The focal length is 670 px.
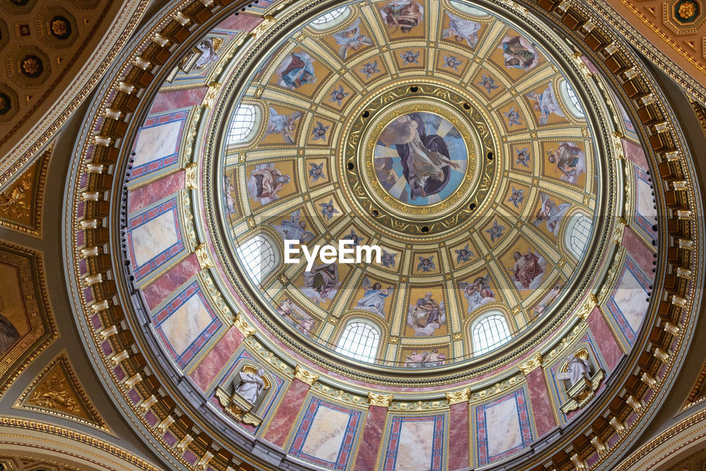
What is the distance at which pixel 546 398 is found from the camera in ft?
68.7

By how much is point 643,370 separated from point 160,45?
567 inches

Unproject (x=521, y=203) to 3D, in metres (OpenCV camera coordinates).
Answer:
(7.57, -1.42, 29.39)

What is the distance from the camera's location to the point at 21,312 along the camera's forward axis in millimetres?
16522

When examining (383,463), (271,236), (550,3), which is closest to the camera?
(550,3)

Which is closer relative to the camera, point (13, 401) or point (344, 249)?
point (13, 401)

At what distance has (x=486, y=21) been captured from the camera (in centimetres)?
2739

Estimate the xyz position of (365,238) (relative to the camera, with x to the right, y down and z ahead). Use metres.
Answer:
(0.63, 0.15, 31.31)

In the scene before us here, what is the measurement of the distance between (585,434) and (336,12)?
18326 millimetres

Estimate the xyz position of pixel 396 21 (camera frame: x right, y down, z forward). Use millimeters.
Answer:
(1886, -9068, 28460)

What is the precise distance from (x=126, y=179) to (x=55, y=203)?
2.29 meters

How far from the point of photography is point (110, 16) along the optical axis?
44.2 feet

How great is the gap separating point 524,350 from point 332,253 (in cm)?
1042

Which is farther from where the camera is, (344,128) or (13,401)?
(344,128)

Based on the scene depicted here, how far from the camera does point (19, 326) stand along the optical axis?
16.5m

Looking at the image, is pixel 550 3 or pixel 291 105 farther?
pixel 291 105

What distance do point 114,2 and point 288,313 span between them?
15290 millimetres

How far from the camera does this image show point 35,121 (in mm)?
14159

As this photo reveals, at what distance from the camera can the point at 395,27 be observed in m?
28.7

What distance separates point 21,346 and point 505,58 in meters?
21.1

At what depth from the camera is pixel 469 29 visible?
28143mm

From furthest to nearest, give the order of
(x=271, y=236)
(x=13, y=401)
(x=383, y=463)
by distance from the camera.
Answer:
(x=271, y=236) → (x=383, y=463) → (x=13, y=401)

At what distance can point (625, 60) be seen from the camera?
14.0m
